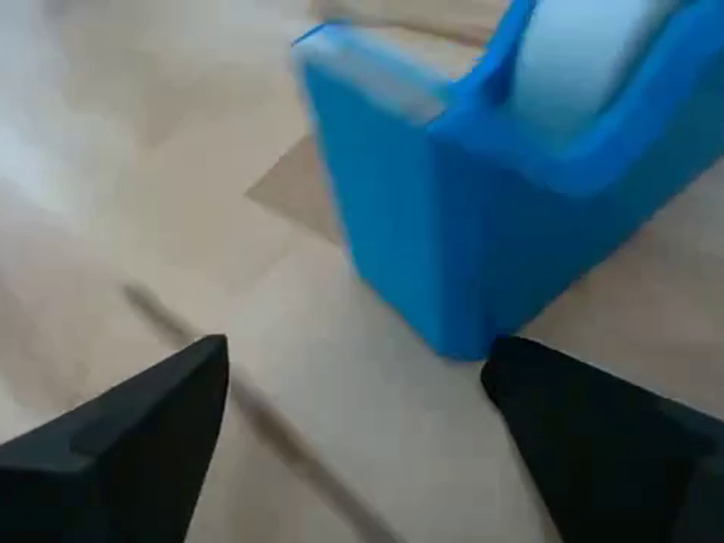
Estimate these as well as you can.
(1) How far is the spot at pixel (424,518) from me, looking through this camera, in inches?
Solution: 3.7
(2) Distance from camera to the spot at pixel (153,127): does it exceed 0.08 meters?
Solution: Yes.
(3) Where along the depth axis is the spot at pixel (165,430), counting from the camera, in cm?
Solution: 6.8
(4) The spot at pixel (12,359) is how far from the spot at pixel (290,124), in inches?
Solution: 4.3
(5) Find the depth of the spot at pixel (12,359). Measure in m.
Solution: 0.124
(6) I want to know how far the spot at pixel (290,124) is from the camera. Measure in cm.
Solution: 16.2
